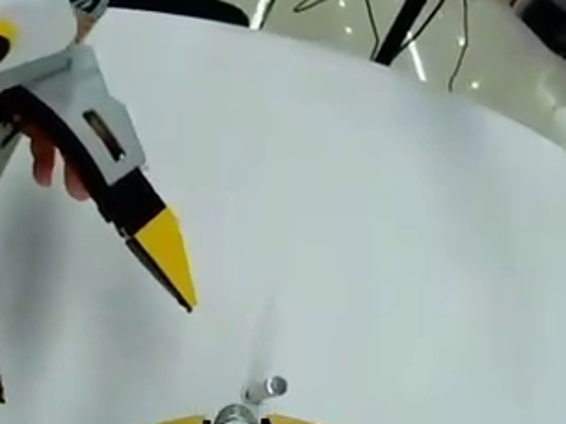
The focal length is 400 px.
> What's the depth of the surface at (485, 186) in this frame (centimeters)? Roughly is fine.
about 42 cm
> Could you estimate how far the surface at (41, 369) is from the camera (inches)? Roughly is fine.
about 8 in
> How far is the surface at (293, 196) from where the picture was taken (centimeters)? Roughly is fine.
about 33 cm
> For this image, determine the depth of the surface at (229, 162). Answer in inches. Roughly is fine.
about 13 in
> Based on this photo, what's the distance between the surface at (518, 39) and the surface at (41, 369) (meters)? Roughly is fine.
about 4.33 m
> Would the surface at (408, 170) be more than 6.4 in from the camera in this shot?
yes
